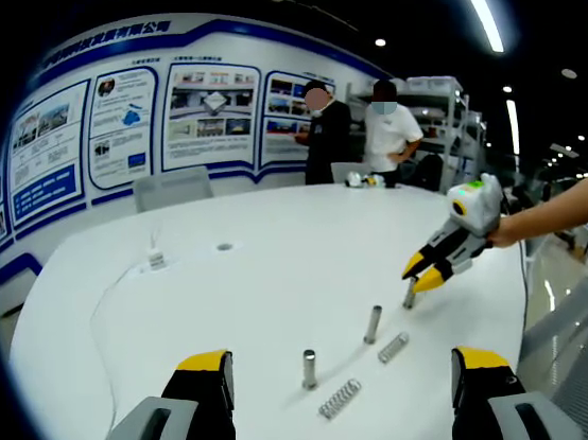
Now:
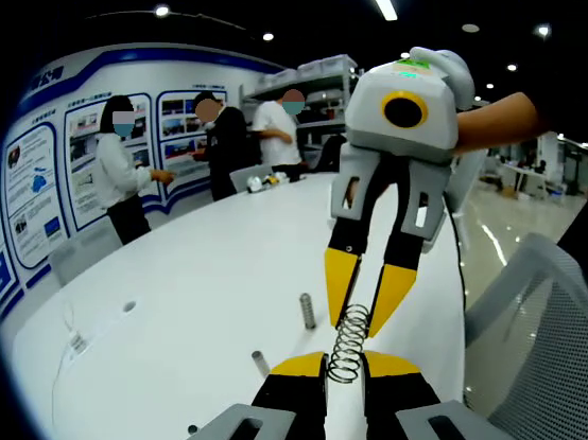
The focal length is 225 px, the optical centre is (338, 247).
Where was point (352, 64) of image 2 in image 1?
[459, 87]
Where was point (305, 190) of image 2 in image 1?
[400, 199]
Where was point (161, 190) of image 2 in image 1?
[256, 160]
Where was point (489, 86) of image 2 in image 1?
[581, 138]
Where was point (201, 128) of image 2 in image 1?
[306, 114]
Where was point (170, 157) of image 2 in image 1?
[270, 132]
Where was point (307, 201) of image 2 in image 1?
[402, 211]
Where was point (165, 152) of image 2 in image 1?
[267, 126]
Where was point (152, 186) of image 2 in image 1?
[248, 153]
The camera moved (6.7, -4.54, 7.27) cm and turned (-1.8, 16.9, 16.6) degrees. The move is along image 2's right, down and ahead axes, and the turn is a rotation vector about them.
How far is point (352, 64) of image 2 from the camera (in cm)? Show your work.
In image 1: (459, 87)
Lens distortion: too large to triangulate
Depth ≈ 190.9 cm
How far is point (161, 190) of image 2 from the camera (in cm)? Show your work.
In image 1: (256, 160)
Lens distortion: too large to triangulate
Depth ≈ 165.5 cm
